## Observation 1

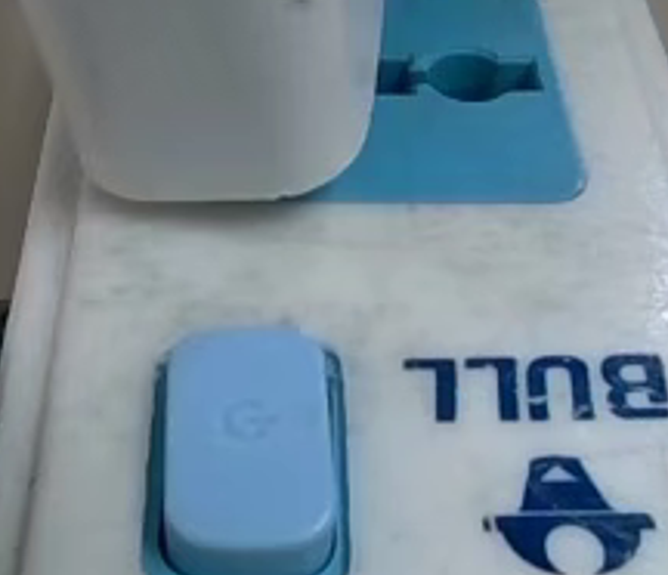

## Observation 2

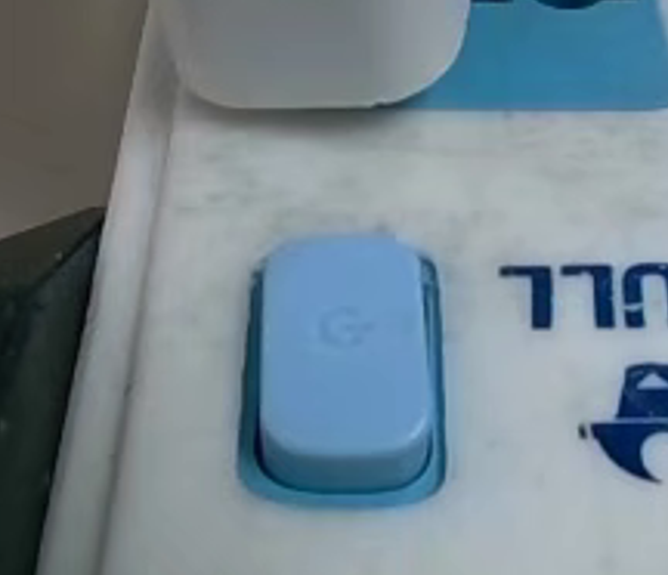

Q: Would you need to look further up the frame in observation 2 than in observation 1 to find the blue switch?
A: yes
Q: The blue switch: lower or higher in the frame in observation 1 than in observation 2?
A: lower
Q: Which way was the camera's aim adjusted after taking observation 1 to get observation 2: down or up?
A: down
